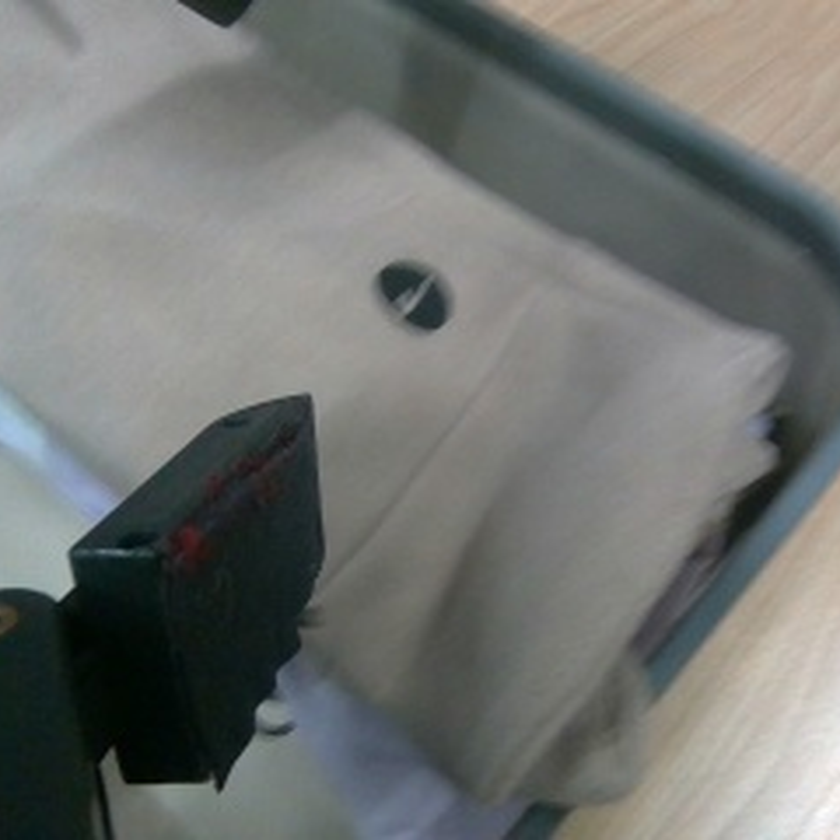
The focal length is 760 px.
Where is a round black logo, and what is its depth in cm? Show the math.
Location: (414, 292)
Edge pixels: (387, 266), (442, 321)
Apparent span = sqrt((442 - 387)**2 + (321 - 266)**2) = 78 px
True span ~ 1.5 cm
Depth = focal length * true span / apparent span = 760 * 1.5 / 78 = 14.6 cm
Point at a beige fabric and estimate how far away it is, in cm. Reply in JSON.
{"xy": [99, 190], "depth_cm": 14.1}
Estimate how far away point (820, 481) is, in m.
0.124
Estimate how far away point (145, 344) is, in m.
0.138
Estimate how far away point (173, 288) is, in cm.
14.0
